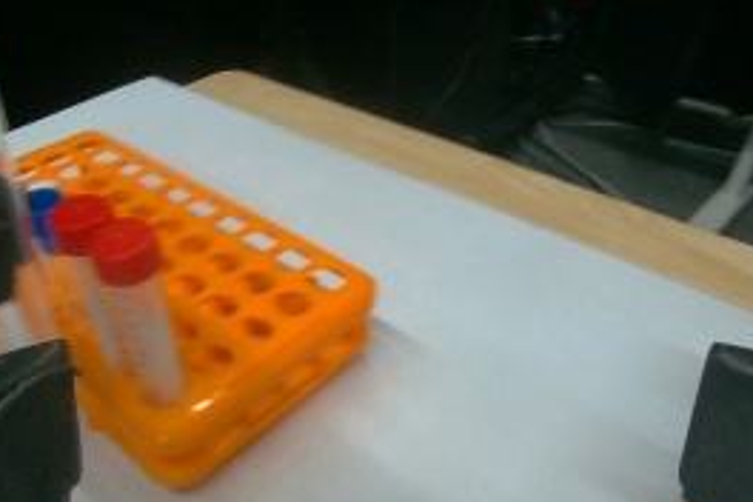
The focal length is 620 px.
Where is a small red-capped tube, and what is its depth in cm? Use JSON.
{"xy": [126, 252], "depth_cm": 17.7}
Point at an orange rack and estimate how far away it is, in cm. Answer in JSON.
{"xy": [269, 298], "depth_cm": 27.1}
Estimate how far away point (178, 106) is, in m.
0.54
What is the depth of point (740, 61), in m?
1.75
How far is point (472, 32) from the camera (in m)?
1.40
